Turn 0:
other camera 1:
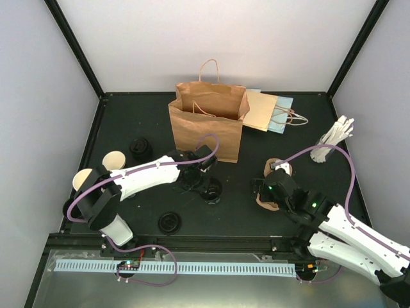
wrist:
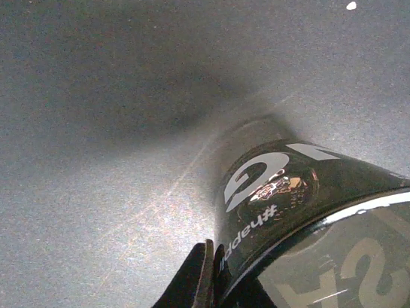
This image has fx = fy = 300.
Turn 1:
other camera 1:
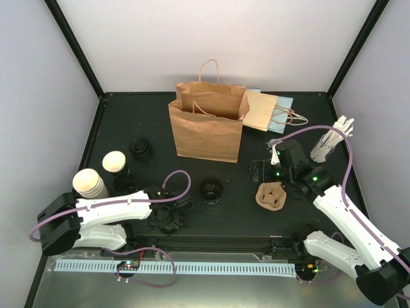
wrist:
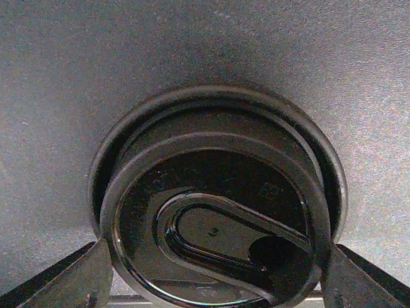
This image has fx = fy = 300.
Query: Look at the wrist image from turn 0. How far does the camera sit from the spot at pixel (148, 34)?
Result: It's about 13.0 centimetres away.
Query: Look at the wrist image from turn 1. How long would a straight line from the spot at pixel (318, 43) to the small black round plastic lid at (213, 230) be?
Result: Approximately 6.4 centimetres.
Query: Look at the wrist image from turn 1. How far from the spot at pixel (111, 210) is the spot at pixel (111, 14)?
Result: My estimate is 5.7 centimetres.
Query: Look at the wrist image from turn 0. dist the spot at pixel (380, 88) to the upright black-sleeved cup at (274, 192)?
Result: About 10.9 centimetres.
